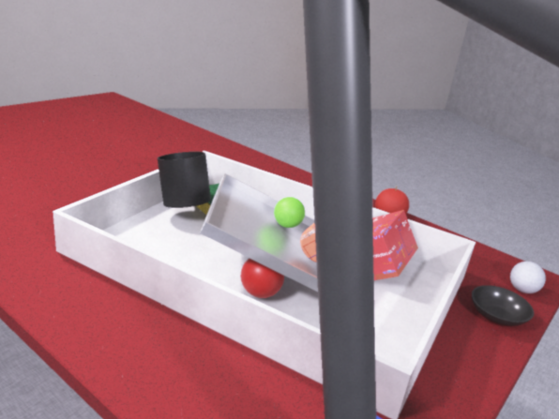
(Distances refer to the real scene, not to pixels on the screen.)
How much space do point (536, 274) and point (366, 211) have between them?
0.653 meters

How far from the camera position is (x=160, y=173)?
961 mm

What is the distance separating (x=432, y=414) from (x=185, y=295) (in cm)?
36.8

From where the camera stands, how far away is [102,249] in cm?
80.8

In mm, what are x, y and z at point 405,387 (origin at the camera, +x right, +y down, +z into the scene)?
(148, 210, 610)

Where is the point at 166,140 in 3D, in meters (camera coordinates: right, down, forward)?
(-0.306, -0.188, 1.406)

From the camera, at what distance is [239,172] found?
44.16 inches

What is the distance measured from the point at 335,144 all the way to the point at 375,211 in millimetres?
648

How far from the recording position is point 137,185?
988 millimetres

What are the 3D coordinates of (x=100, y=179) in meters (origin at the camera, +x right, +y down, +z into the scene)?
(-0.392, -0.066, 1.139)

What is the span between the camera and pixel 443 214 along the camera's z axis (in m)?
2.707

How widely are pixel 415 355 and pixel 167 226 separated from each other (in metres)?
0.538

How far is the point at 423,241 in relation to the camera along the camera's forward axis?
0.963 meters

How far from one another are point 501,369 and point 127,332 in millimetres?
531

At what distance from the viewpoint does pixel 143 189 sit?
3.302 feet

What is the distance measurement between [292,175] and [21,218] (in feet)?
2.018

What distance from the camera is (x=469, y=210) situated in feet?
9.157

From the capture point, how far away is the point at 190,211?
105.0 cm
